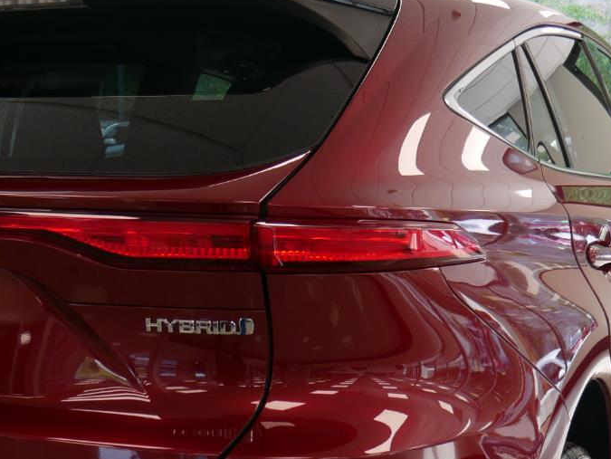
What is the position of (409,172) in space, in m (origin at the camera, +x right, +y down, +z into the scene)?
(0.13, -0.07, 1.43)

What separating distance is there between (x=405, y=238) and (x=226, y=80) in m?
0.32

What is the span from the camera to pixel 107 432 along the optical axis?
1.30m

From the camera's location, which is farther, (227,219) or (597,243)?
(597,243)

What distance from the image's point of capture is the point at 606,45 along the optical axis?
2722mm

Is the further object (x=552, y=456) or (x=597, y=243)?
(x=597, y=243)

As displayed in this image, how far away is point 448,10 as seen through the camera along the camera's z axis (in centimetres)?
173

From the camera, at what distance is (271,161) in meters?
1.35

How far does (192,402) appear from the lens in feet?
4.21

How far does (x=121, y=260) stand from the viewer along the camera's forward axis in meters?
1.30

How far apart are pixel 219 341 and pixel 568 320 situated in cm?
66

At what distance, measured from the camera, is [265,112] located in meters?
1.42

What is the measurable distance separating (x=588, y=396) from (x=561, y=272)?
0.95 ft

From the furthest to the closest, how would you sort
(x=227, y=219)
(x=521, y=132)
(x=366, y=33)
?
(x=521, y=132), (x=366, y=33), (x=227, y=219)

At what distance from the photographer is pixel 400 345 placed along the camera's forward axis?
1.33 meters

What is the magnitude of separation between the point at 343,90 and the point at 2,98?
479 millimetres

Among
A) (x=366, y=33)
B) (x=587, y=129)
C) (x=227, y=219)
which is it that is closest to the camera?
(x=227, y=219)

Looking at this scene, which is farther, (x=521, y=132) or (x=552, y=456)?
(x=521, y=132)

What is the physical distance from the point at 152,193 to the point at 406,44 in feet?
1.52

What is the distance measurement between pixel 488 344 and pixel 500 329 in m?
0.05

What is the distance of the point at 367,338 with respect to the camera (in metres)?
1.31

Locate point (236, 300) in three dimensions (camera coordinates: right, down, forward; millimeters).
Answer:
(-78, 81, 1287)

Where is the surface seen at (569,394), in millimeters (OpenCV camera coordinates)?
(390, 244, 1676)
